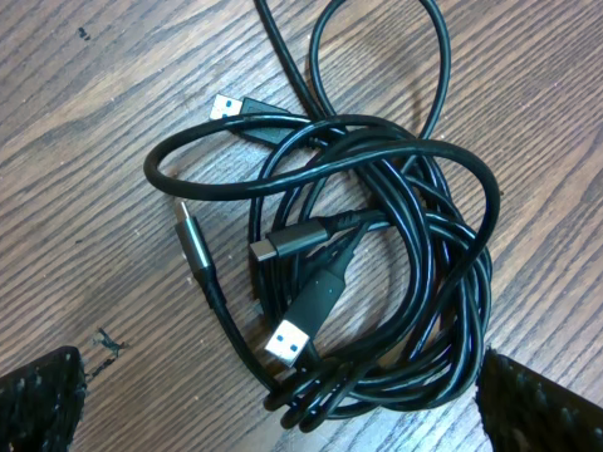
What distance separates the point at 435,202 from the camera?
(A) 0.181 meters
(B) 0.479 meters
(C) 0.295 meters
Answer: (A)
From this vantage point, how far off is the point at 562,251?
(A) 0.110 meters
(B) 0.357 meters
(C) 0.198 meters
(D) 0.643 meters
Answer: (C)
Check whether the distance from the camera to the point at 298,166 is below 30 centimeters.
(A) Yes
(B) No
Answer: (A)
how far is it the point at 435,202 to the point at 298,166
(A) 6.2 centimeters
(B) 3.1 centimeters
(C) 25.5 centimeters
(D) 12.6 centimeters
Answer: (A)
